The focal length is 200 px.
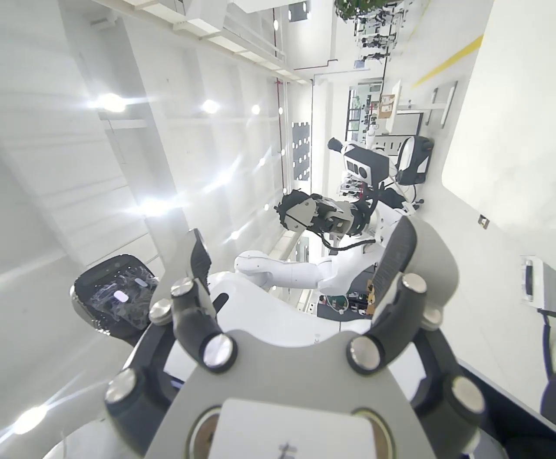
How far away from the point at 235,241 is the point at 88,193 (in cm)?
326.1

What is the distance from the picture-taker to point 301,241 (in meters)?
6.39

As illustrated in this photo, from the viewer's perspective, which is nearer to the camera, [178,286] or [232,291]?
[178,286]

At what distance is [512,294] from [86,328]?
5.39m

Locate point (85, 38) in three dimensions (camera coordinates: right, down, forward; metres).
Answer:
(-3.086, -2.594, 2.826)

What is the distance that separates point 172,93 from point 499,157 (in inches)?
196.50

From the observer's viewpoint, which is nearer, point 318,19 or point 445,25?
point 445,25

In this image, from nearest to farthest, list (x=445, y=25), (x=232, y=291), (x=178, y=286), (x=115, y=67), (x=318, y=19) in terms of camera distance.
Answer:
(x=178, y=286) → (x=232, y=291) → (x=445, y=25) → (x=115, y=67) → (x=318, y=19)

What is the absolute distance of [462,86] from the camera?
1970mm

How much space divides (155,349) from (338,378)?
60 millimetres

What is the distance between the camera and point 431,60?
9.772ft

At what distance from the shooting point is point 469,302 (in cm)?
148.6

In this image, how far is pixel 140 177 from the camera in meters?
3.71

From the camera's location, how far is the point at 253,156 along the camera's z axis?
6010 millimetres

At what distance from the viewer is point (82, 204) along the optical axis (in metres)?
3.10

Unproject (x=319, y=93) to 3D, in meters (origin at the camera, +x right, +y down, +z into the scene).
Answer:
(0.812, -3.915, 6.243)

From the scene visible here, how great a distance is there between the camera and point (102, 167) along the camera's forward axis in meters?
3.26

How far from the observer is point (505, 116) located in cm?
38.0

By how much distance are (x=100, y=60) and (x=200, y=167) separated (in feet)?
7.03

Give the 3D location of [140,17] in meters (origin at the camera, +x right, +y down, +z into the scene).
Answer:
(-2.373, -3.038, 2.973)

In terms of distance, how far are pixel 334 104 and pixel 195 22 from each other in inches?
162.10

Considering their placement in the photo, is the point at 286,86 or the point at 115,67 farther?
the point at 286,86

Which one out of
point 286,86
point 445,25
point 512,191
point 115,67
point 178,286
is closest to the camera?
point 178,286
